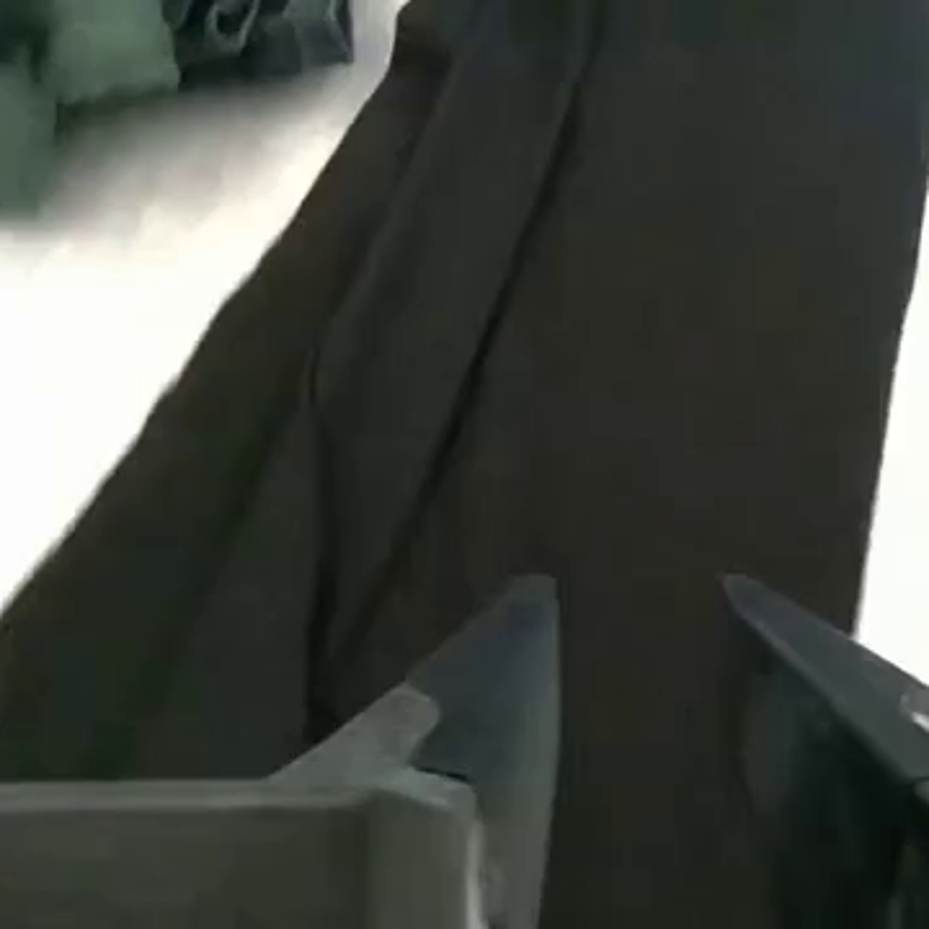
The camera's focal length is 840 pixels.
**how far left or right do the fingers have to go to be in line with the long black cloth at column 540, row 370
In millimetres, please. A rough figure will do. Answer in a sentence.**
I need to move sideways to line up with the long black cloth at column 540, row 370, and the move is 16 millimetres left.

